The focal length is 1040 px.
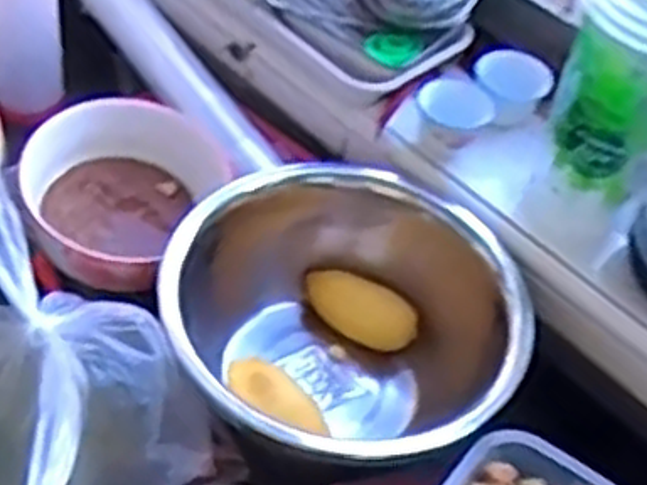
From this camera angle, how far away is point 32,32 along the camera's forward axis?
0.703 metres

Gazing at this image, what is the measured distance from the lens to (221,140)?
0.666 m

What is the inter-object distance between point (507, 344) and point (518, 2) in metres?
0.271

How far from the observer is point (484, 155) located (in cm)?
67.4

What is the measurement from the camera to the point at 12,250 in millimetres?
545

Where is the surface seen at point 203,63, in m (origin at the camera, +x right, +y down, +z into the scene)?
(-0.086, -0.128, 0.739)

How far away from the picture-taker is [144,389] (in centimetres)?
49.7

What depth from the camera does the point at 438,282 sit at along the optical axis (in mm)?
626

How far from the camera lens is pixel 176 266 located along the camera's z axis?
0.574m

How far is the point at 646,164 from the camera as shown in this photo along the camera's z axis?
588 millimetres

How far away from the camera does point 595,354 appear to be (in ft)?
1.980

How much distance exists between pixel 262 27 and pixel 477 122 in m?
0.164

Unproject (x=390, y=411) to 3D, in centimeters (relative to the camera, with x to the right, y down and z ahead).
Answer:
(3.8, 10.1, 63.0)

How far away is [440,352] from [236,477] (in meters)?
0.156

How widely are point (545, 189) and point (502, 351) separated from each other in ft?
0.339

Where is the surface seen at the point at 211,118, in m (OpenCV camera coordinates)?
(-0.074, -0.081, 0.677)
